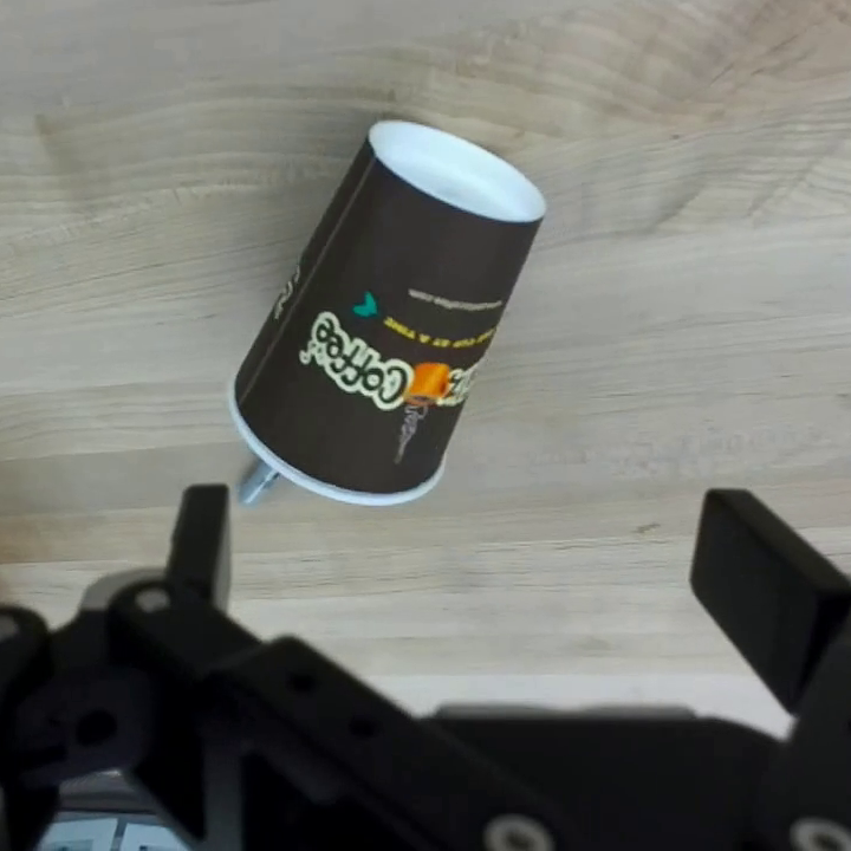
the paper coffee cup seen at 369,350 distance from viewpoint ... 0.264m
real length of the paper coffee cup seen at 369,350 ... 0.120m
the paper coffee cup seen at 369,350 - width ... 0.067m
